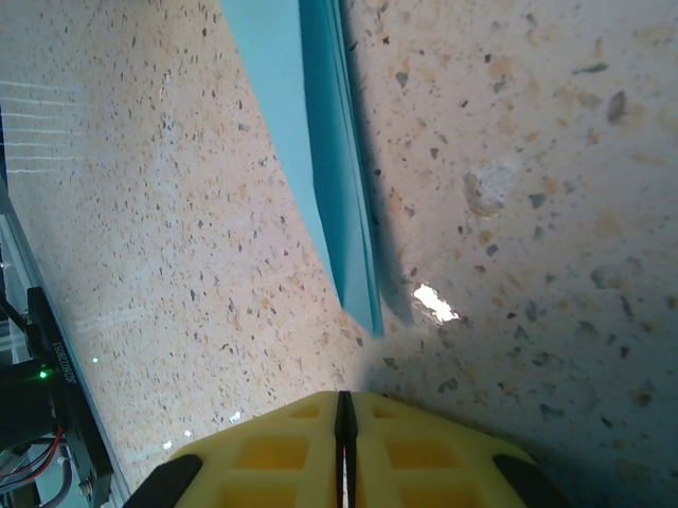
lens-to-spot at pixel <106, 295> distance (millimetres) ... 231
the spot at pixel <489, 402> distance from lens (millimetres) ... 72
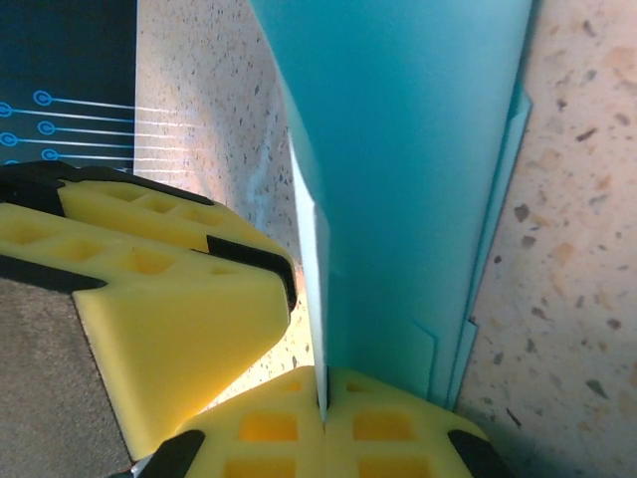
lens-to-spot at pixel <248, 38> distance (millimetres) ... 146
the spot at pixel <366, 186> distance from lens (millimetres) ... 82
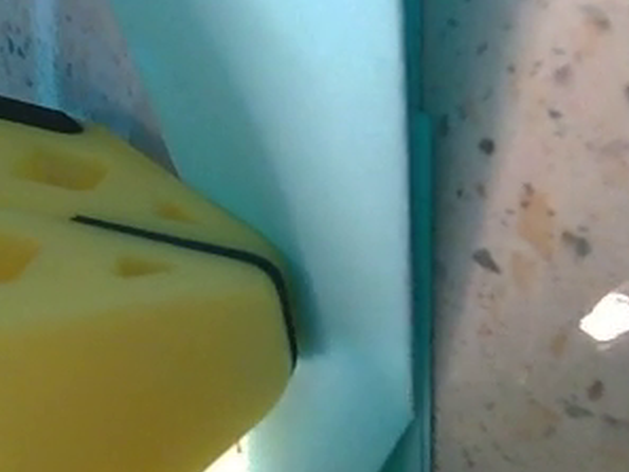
lens-to-spot at pixel <147, 216> distance (millimetres) ... 87
the spot at pixel <3, 291> distance from lens (millimetres) ... 68
